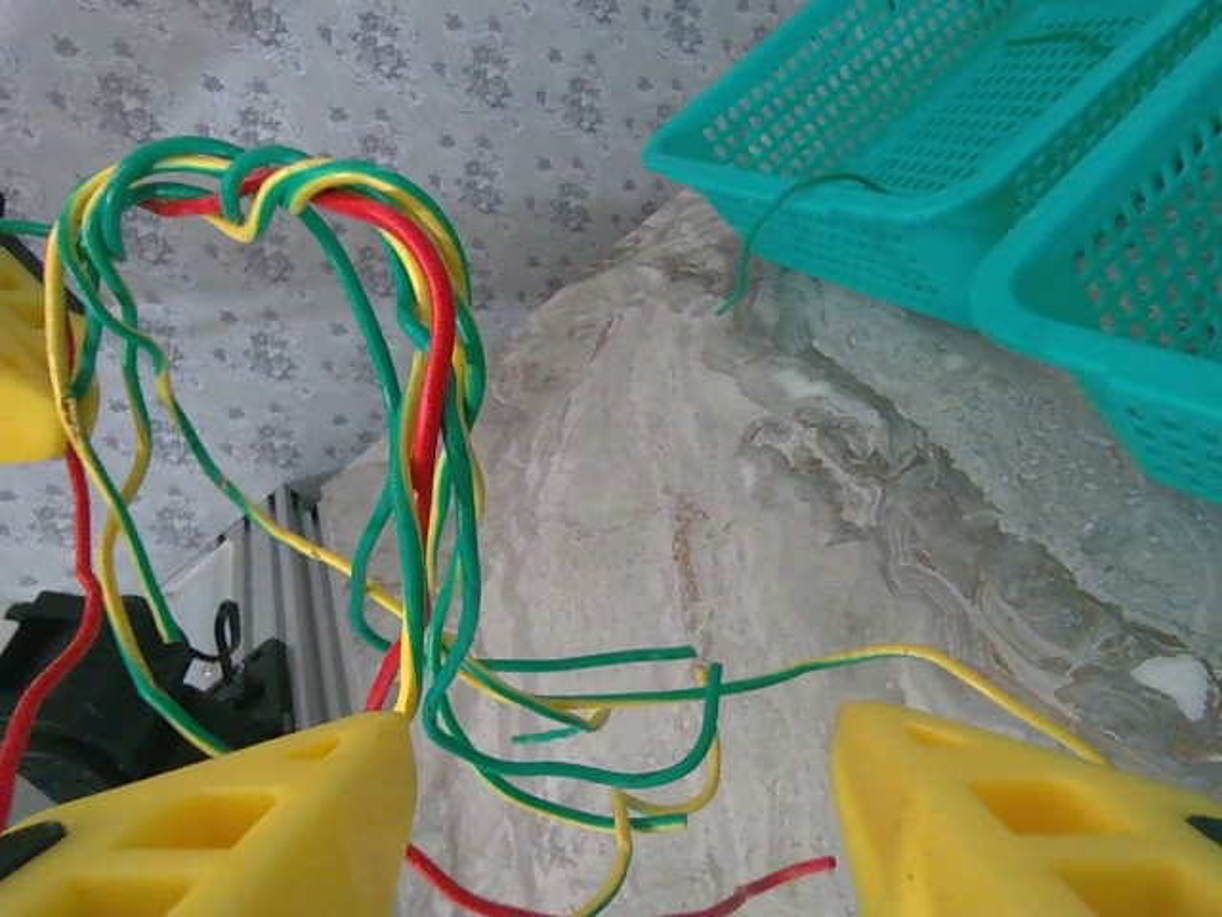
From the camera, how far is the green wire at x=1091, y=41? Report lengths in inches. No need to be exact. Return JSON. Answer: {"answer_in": 19}
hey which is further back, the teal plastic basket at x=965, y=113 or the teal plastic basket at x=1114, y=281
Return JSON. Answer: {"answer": "teal plastic basket at x=965, y=113"}
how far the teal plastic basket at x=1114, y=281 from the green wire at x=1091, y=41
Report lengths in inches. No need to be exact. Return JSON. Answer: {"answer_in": 13}
